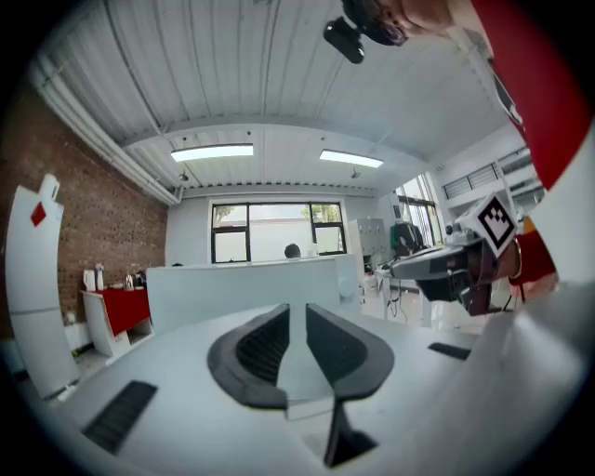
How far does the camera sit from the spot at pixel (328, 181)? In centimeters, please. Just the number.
344
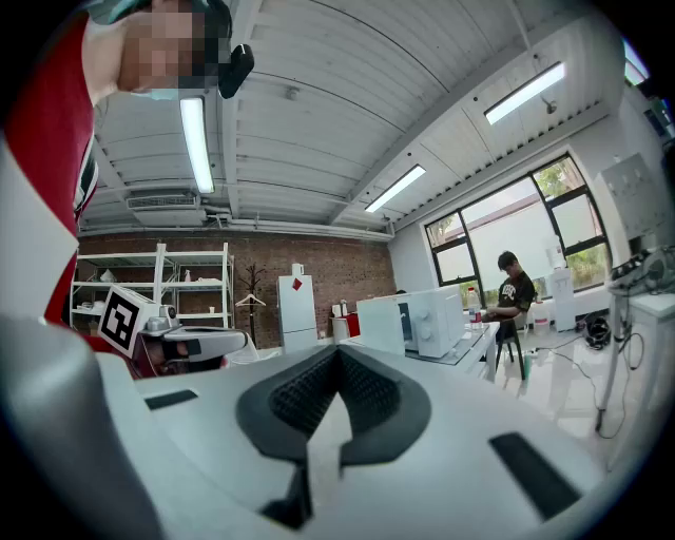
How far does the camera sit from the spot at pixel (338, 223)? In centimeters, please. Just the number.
374
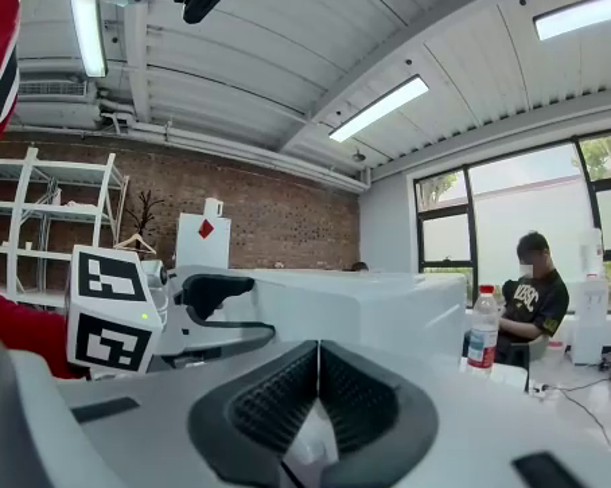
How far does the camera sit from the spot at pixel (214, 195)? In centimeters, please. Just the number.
260
